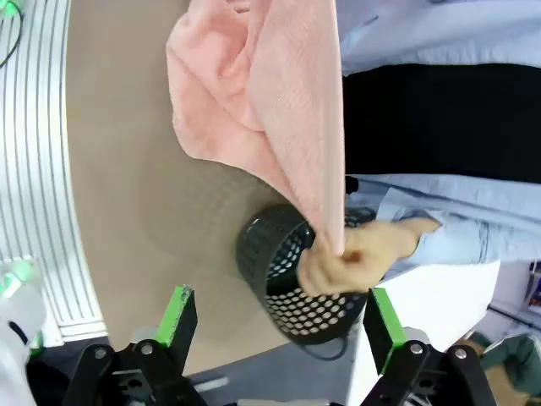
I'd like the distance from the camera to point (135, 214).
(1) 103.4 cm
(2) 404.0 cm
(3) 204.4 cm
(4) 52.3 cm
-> (4) 52.3 cm
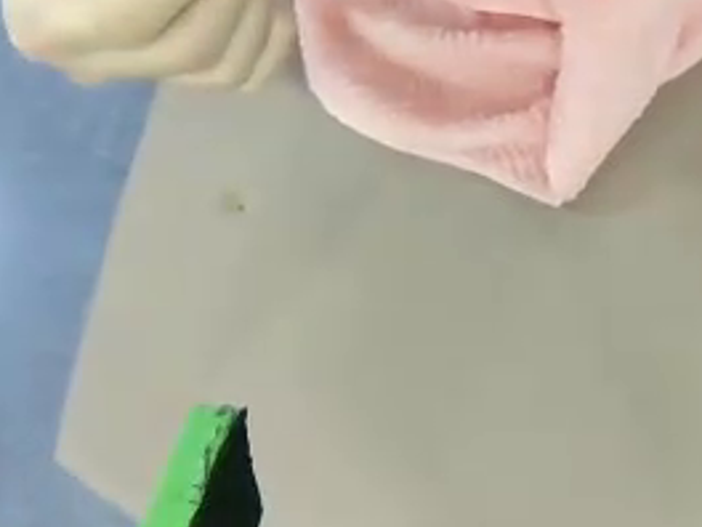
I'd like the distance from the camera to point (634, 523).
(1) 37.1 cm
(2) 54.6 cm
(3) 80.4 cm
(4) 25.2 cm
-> (2) 54.6 cm
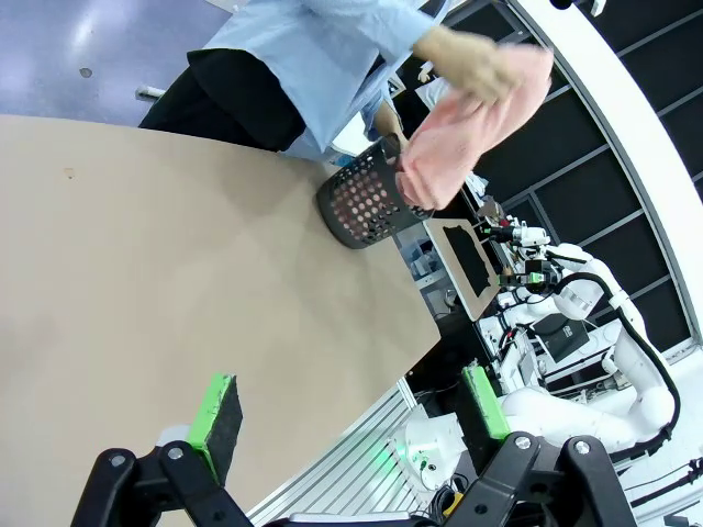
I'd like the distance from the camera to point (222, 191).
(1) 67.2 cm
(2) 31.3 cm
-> (1) 67.2 cm
